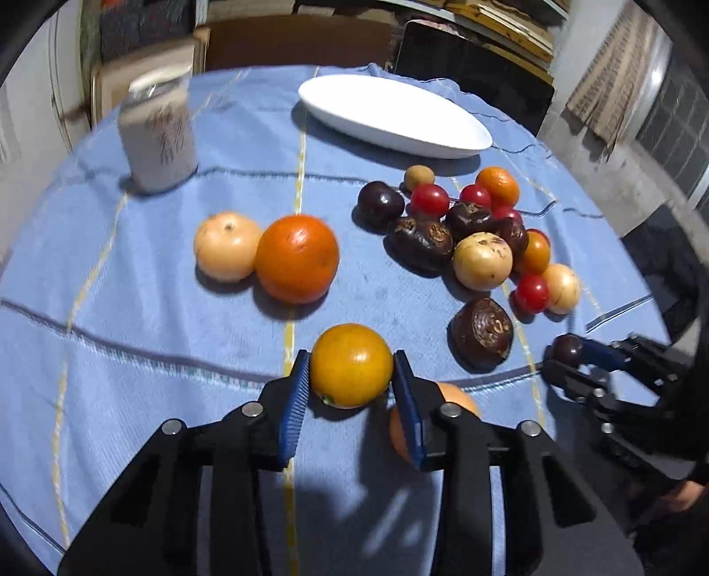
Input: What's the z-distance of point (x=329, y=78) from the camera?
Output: 311 mm
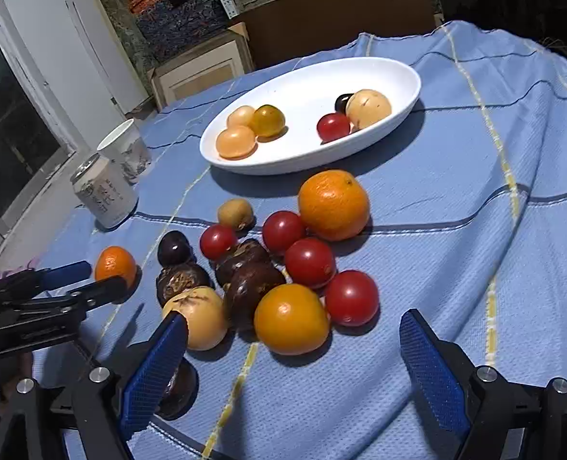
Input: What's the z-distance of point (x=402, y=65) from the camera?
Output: 287 mm
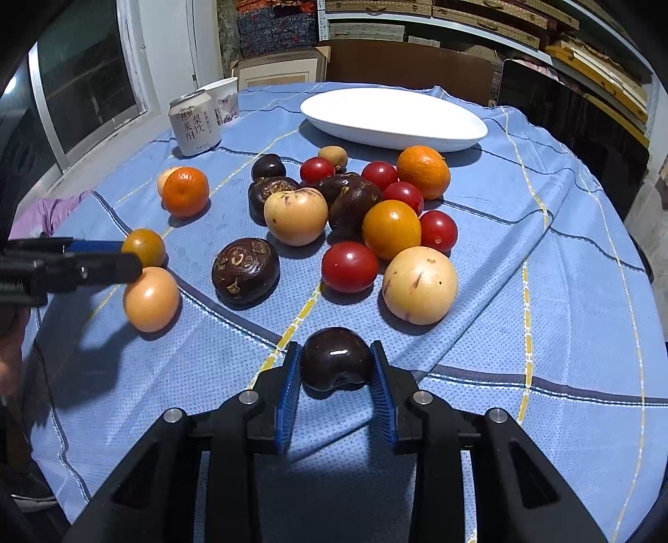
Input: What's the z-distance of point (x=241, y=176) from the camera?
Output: 238 mm
